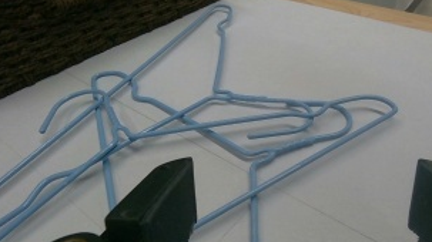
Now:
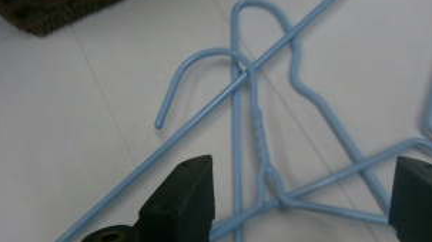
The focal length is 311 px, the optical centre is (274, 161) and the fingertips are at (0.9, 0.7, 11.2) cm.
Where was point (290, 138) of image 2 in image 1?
[134, 118]
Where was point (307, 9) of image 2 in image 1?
[138, 68]
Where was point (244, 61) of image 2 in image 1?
[101, 93]
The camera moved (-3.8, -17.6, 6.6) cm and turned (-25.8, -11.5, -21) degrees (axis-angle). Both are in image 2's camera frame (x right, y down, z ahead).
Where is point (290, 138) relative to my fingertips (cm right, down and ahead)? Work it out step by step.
Match in image 1: (134, 118)
Lens distortion: small
Without the rotation = (134, 118) rotated by (25.8, 11.5, 21) degrees = (237, -82)
Disparity in y = -82 - 138 = -220 px
Pixels from centre = -82 - 161 = -243 px
Depth = (focal length * move down - pixels from centre * move ahead) / disparity = (311 * (-17.6) - (-243) * 6.6) / (-220) = (-5473.6 - (-1603.8)) / (-220) = -3869.8 / (-220) = 17.6 cm
Right of the camera = (x - centre x) * depth / focal length = (290 - 274) * 17.6 / 311 = 0.9 cm
Down from the camera = (y - centre y) * depth / focal length = (138 - 161) * 17.6 / 311 = -1.3 cm
From the fingertips = (right, down, depth) - fingertips = (0.9, -1.3, 17.6) - (0.9, 0.7, 11.2) = (0.0, -2.0, 6.4) cm
If I closed now, would that point be between the fingertips? no
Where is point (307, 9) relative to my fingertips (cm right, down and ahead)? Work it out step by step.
Match in image 1: (138, 68)
Lens distortion: small
Without the rotation = (138, 68) rotated by (25.8, 11.5, 21) degrees = (257, -155)
Disparity in y = -155 - 9 = -164 px
Pixels from centre = -155 - 161 = -316 px
Depth = (focal length * move down - pixels from centre * move ahead) / disparity = (311 * (-17.6) - (-316) * 6.6) / (-164) = (-5473.6 - (-2085.6)) / (-164) = -3388 / (-164) = 20.7 cm
Right of the camera = (x - centre x) * depth / focal length = (307 - 274) * 20.7 / 311 = 2.2 cm
Down from the camera = (y - centre y) * depth / focal length = (9 - 161) * 20.7 / 311 = -10.1 cm
From the fingertips = (right, down, depth) - fingertips = (2.2, -10.1, 20.7) - (0.9, 0.7, 11.2) = (1.3, -10.8, 9.5) cm
If I closed now, would that point be between the fingertips? no
